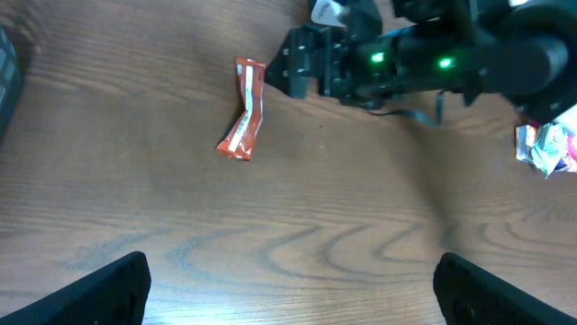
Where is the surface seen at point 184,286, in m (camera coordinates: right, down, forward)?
(-0.135, 0.161, 0.386)

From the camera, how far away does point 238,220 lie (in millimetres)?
426

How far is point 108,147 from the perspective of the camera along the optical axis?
0.395 metres

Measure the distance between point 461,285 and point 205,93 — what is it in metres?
0.434

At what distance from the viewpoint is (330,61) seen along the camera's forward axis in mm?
284

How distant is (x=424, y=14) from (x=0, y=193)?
47.8 centimetres

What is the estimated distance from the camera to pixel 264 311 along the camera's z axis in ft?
1.343

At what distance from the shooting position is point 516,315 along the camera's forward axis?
0.200ft

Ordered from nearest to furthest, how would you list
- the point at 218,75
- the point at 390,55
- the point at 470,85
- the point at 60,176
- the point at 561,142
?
1. the point at 470,85
2. the point at 390,55
3. the point at 60,176
4. the point at 218,75
5. the point at 561,142

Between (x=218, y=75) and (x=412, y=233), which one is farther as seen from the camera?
(x=412, y=233)

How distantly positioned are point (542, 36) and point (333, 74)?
0.512 feet

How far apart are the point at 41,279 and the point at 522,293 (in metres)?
0.448

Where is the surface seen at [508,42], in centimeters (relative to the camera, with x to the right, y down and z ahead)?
(14.2, -7.7, 18.9)

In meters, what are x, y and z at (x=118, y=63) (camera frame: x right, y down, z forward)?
(-0.241, -0.141, 0.424)

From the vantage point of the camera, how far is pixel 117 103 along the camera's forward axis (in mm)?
411

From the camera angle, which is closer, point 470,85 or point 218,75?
point 470,85

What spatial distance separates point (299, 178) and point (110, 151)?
0.266 m

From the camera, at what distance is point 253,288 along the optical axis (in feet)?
1.351

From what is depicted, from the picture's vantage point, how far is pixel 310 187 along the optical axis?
1.547ft

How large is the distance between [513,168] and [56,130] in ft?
2.683

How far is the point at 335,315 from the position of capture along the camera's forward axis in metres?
0.439

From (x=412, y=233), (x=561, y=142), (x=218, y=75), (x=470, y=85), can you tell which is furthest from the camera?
(x=561, y=142)

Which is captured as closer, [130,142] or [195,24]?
[130,142]
